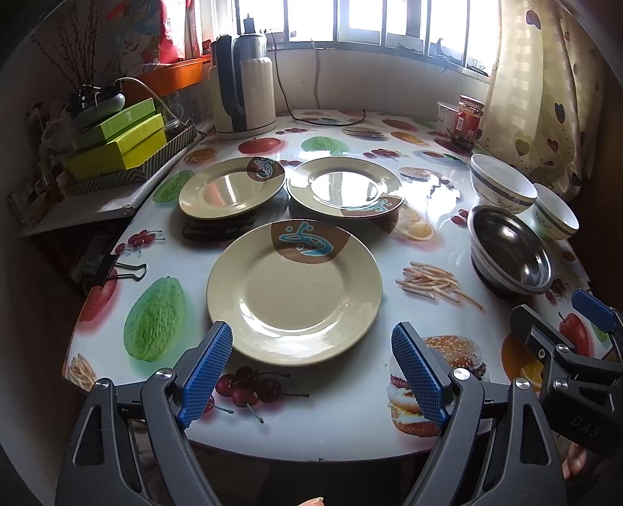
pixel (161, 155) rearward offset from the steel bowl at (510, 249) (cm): 16.6
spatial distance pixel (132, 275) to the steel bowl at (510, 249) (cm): 45.6
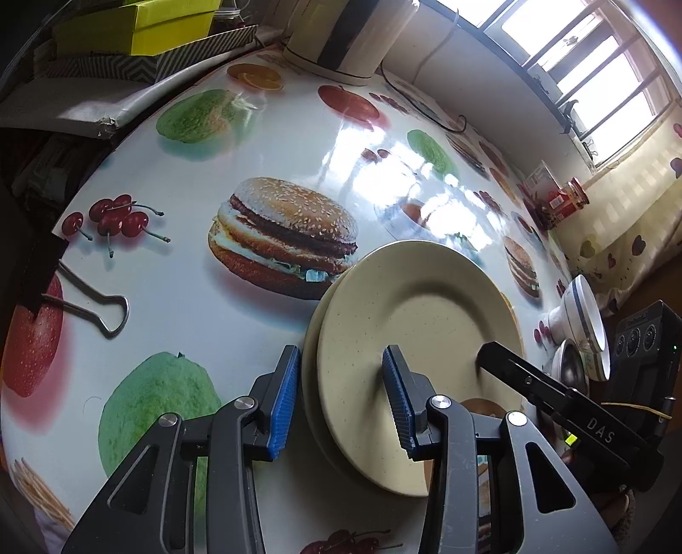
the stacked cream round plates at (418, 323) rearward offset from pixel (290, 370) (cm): 4.4
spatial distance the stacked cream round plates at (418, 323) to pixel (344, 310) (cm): 5.0
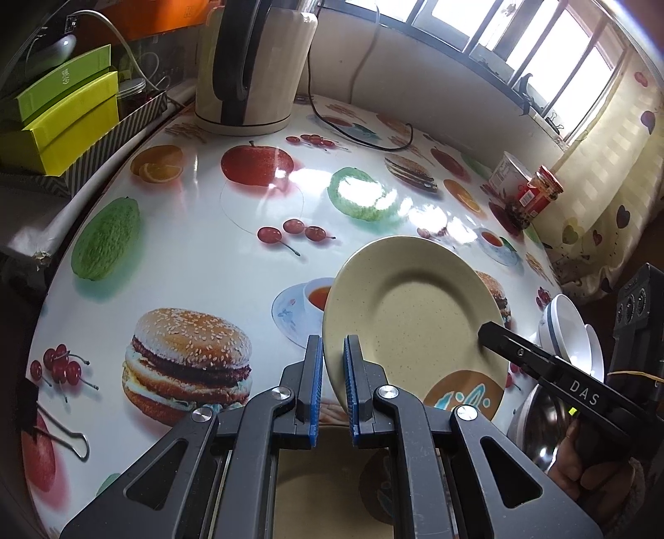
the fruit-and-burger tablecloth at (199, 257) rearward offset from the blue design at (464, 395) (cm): 4.7
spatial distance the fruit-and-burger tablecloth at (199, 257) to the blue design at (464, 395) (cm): 21.7
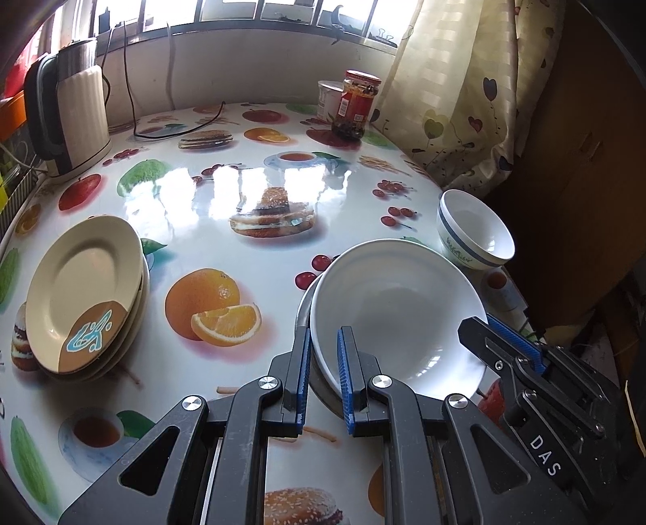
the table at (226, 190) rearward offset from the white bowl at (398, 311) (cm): 10.9
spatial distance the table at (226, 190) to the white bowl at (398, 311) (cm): 23.1
